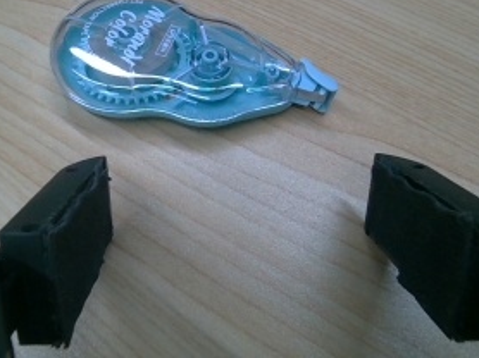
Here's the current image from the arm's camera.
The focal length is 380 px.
the roller length estimate (inches) = 4
